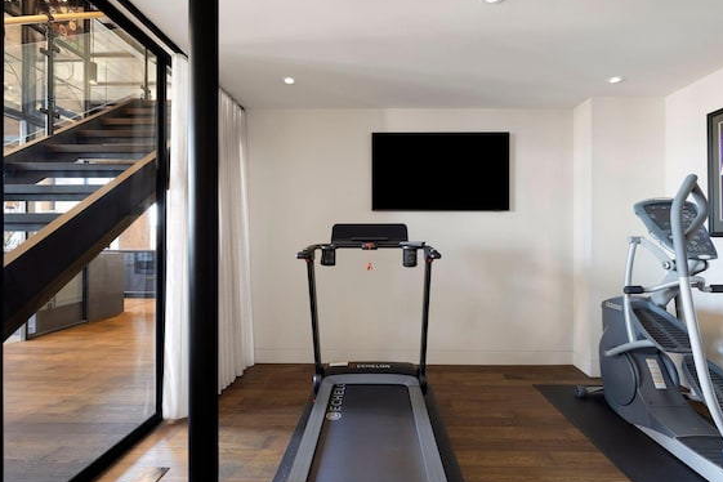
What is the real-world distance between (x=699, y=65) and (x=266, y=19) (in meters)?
3.25

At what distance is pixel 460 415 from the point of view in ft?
8.81

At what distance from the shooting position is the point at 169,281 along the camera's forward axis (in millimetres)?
2630

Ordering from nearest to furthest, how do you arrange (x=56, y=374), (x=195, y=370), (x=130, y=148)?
(x=195, y=370) < (x=56, y=374) < (x=130, y=148)

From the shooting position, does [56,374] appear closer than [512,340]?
Yes

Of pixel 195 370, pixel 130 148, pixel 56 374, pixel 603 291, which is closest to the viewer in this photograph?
pixel 195 370

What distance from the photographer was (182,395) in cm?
268

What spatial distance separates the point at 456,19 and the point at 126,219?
2.46 meters

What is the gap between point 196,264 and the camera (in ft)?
5.57

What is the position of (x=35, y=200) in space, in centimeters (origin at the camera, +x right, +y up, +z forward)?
(-159, 20, 186)

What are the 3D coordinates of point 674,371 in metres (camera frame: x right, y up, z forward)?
(2.17, -0.90, 2.40)

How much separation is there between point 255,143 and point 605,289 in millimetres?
3778

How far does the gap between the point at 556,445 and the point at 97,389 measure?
2940 millimetres

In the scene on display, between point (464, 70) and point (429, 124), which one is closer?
point (464, 70)

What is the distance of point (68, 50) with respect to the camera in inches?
83.9

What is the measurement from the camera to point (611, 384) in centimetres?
261

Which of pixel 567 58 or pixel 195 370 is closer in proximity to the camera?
pixel 195 370

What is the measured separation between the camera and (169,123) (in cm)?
286

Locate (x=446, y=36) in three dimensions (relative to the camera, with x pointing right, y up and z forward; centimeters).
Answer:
(58, 137, 244)

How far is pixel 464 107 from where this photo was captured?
12.2 feet

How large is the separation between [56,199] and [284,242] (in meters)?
2.05

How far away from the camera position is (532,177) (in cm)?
371

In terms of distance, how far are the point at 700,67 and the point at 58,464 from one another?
5039 millimetres
